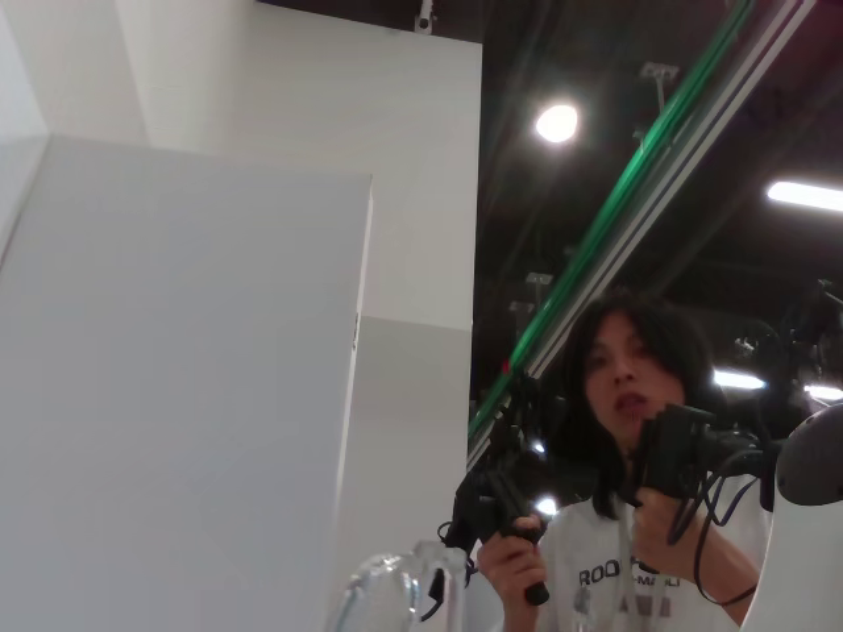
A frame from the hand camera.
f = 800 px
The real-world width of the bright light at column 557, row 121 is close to 0.6 ft.
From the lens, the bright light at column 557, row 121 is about 12.2 ft away.
